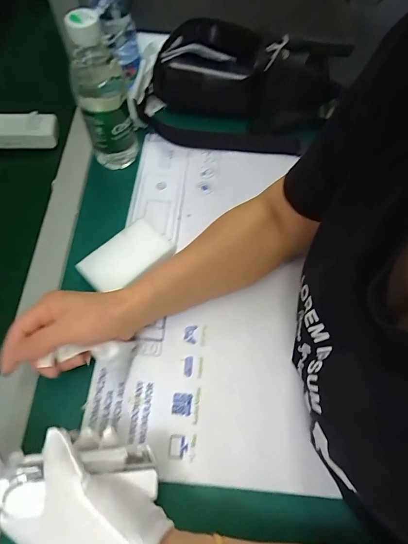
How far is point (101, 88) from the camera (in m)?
0.39
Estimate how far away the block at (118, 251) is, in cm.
41.8
